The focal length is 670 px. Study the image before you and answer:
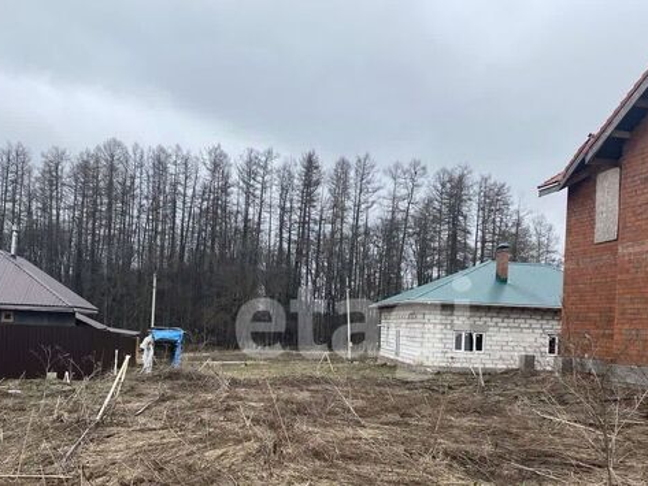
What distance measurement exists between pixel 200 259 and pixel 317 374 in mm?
35796

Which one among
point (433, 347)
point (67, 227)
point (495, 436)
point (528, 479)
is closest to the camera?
point (528, 479)

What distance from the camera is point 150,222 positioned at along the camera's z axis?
56263mm

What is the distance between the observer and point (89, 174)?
56.9 m

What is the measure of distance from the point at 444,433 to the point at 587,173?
7928 millimetres

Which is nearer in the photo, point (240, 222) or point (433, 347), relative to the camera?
point (433, 347)

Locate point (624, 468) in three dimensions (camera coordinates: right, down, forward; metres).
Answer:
(2.93, 2.21, 6.38)

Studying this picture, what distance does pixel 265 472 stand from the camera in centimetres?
646

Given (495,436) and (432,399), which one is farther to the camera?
(432,399)

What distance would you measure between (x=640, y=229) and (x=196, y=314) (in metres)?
41.8

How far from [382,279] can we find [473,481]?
4896 cm

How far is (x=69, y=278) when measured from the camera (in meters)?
52.5

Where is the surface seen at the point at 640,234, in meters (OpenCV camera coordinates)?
(5.77, -0.15, 11.91)

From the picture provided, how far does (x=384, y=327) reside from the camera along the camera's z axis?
103 ft

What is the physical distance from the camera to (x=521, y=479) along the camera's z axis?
20.9ft

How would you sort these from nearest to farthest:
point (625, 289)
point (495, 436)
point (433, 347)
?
point (495, 436), point (625, 289), point (433, 347)

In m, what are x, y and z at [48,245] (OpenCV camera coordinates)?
(-21.59, 0.22, 53.47)

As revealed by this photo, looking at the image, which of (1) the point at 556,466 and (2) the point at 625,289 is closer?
(1) the point at 556,466

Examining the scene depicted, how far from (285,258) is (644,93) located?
45452 millimetres

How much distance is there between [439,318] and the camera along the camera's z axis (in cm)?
2481

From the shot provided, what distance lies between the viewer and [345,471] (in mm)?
6595

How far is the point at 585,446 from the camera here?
24.7 feet

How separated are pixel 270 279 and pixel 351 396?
3973 cm
